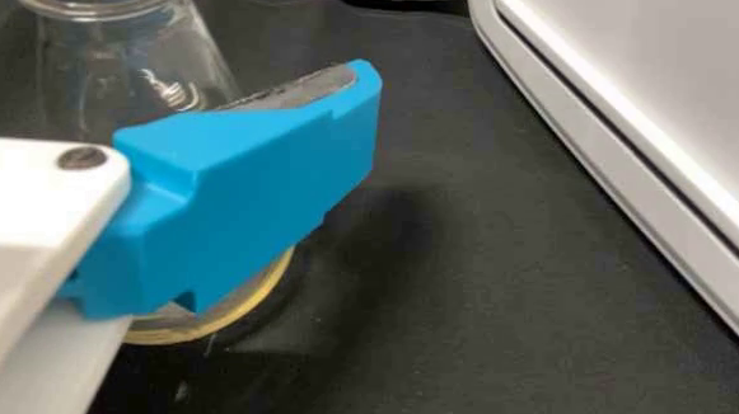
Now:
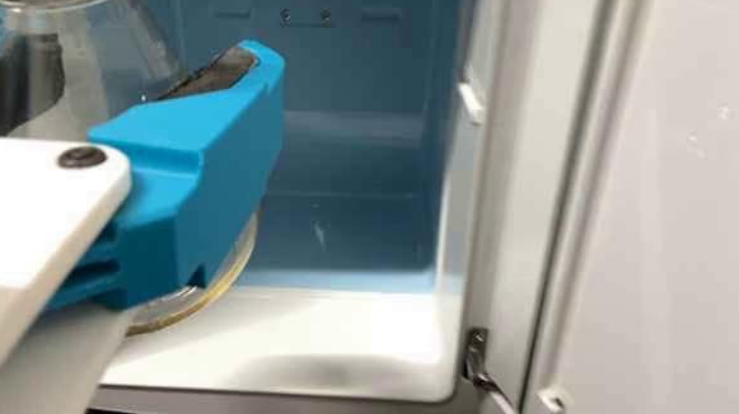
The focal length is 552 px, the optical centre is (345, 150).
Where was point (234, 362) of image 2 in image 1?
out of view
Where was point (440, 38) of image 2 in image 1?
out of view
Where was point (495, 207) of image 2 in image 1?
out of view
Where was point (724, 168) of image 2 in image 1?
out of view
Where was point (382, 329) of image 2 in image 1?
out of view
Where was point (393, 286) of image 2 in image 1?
out of view
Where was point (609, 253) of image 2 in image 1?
out of view
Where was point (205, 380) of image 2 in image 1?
out of view
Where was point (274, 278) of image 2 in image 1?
out of view
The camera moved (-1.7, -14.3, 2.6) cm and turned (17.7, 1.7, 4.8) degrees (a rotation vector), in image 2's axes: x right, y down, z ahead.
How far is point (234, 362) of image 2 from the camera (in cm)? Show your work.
Same point in image 1: out of view, so can't triangulate
Estimated depth ≈ 32.4 cm
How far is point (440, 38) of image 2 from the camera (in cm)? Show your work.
Same point in image 1: out of view, so can't triangulate
Estimated depth ≈ 41.6 cm
